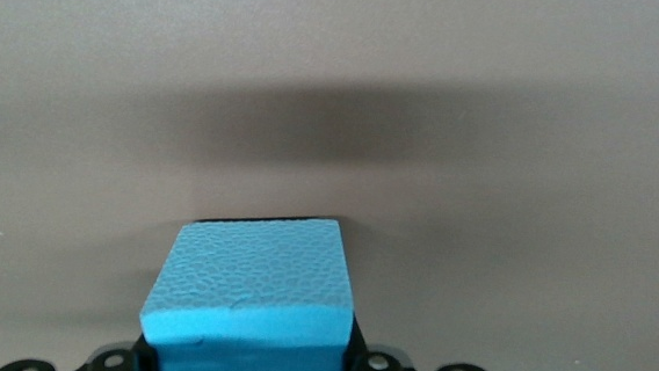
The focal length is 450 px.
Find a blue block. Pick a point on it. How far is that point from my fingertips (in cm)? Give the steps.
Where the fingertips would meet: at (261, 321), depth ≈ 16.4 cm
Blue block: at (247, 313), depth ≈ 11.8 cm
Forward = object depth − fingertip depth = 11.8 − 16.4 = -4.6 cm
Right of the fingertips ≈ 0.0 cm
Down from the fingertips ≈ -1.9 cm
Straight-line distance = √(forward² + right² + down²) = √((-4.6)² + 0.0² + (-1.9)²) = 5.0 cm
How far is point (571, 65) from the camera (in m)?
0.164
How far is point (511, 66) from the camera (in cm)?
16.4
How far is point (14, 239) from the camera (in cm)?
18.2
